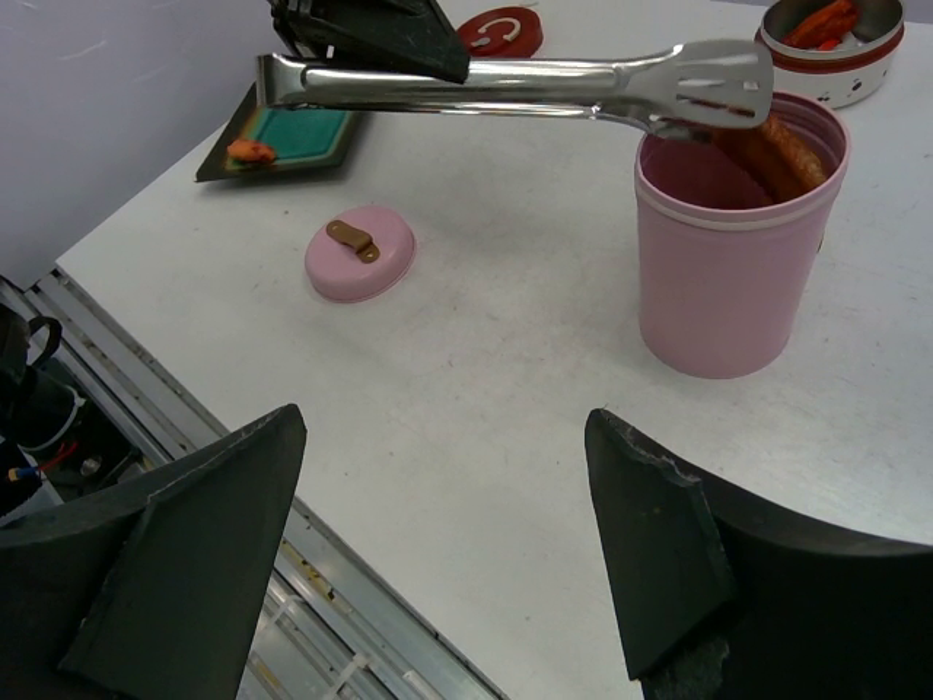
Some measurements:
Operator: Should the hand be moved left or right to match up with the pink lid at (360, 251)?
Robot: left
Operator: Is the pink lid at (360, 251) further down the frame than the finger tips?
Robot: no
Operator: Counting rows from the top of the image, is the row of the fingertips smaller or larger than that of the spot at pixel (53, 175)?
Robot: larger
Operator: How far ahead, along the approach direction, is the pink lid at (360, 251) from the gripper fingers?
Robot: 328 mm
